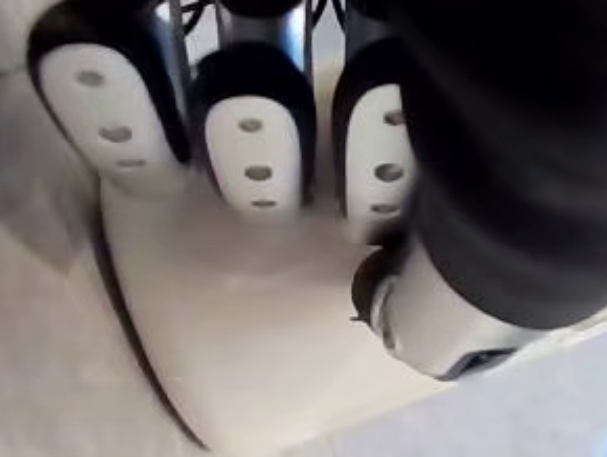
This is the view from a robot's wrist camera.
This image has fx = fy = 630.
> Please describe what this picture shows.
The picture shows a close view of a robotic hand with black fingers and pale pads in front of a smooth, cream-coloured surface.
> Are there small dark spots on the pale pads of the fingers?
Yes, the pale pads have small dark spots on them.
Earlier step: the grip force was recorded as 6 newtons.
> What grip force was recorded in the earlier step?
The recorded grip force was 6 newtons.
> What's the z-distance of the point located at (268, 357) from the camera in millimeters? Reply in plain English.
Looks like 139 mm.
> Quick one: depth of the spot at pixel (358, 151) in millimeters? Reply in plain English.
The camera is 94 mm from the spot at pixel (358, 151).
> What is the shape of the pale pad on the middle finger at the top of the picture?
The pad is elongated with a rounded end.
